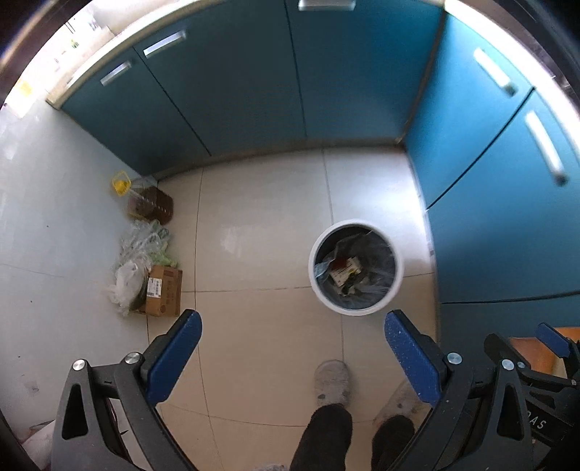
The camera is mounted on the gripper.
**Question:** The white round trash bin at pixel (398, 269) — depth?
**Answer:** About 51.1 centimetres.

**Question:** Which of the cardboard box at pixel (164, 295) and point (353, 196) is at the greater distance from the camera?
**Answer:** Point (353, 196) is the more distant one.

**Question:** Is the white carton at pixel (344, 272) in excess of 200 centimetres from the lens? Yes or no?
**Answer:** No

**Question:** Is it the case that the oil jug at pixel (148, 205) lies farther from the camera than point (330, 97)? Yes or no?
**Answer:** Yes

